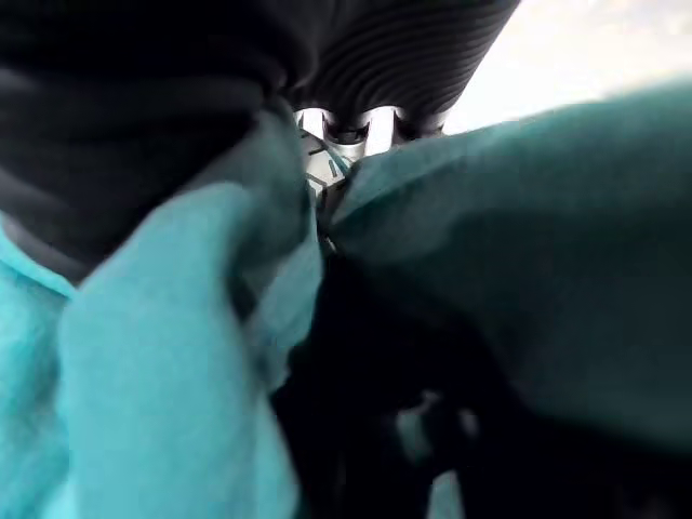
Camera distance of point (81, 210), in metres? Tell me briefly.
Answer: In camera coordinates, point (81, 210) has a depth of 0.071 metres.
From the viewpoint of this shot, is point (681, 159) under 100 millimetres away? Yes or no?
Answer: Yes
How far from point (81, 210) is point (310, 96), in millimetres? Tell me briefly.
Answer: Between point (310, 96) and point (81, 210), the distance is 163 millimetres.
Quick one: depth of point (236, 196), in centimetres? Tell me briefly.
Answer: The camera sees point (236, 196) at a depth of 6.8 centimetres.
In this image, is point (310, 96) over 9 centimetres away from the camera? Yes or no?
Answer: Yes
